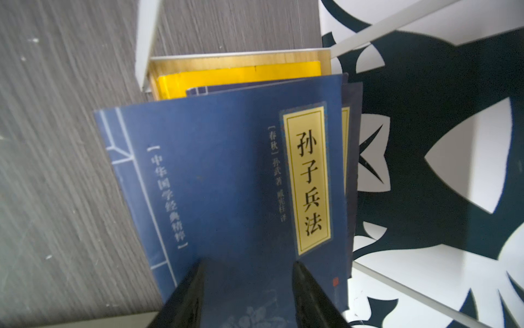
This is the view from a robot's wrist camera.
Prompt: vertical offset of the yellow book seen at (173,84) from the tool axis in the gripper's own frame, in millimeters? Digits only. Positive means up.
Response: 78

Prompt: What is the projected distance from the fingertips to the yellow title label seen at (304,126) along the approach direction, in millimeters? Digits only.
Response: 46

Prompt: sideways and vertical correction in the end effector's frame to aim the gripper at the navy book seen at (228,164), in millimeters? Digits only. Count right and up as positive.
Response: -10, 46

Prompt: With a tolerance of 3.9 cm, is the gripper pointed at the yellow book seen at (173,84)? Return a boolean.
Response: False

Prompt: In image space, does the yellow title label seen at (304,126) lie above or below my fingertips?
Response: Above

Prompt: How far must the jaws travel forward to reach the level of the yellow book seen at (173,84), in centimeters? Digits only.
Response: 6.0

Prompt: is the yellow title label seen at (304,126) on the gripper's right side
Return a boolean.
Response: True

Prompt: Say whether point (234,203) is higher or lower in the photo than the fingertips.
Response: Higher

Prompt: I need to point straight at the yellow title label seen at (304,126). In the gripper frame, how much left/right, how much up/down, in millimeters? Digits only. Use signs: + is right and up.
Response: 34, 57

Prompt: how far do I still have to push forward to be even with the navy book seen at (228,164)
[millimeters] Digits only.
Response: 21

